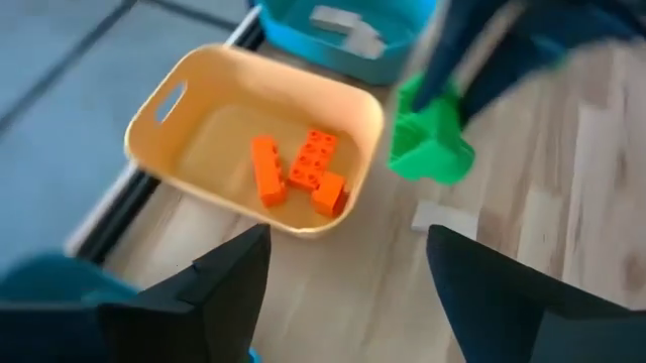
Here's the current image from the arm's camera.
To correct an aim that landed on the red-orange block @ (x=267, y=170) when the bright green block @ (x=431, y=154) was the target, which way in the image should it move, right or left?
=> Right.
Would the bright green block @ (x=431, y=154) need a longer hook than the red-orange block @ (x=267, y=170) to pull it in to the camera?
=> No.
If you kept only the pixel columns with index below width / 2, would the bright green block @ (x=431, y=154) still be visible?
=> No.
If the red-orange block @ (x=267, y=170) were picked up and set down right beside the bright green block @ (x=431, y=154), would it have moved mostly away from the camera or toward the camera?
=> Toward the camera.
